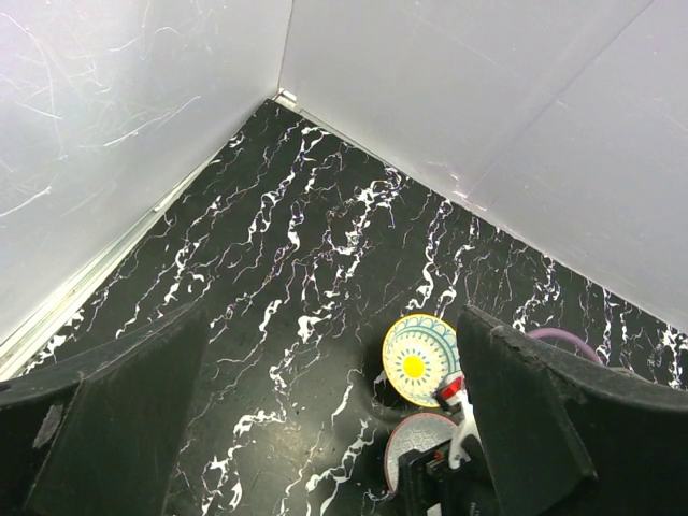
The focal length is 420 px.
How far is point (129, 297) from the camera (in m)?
0.538
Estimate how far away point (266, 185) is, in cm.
67.2
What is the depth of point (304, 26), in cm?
66.7
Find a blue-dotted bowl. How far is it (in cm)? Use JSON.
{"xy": [419, 348], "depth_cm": 59.5}
